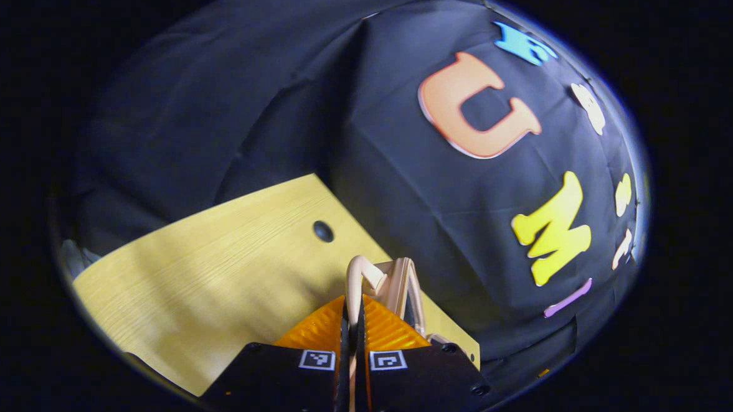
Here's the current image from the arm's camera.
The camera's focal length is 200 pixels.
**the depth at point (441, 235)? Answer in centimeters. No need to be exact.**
49 centimeters

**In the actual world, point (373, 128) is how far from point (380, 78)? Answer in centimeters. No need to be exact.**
15 centimeters

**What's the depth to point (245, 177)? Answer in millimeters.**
526 millimeters

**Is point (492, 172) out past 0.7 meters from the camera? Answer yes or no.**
No

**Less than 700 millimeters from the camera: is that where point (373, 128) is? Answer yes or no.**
Yes

